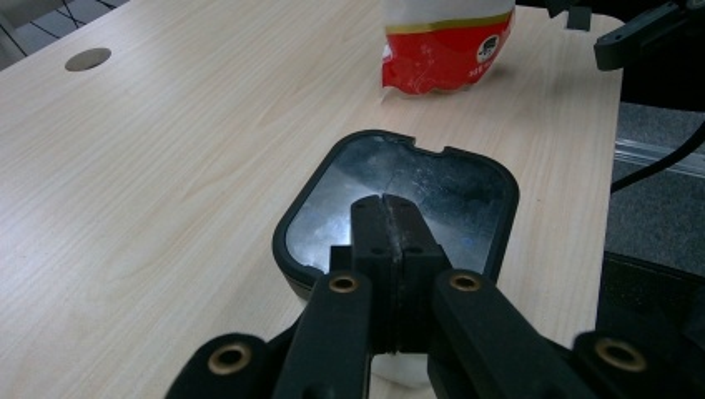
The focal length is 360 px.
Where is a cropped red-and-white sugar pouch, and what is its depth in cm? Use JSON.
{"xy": [446, 34], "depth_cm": 25.5}
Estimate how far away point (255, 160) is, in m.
0.27
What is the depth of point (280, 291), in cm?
20.7
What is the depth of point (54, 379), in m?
0.19
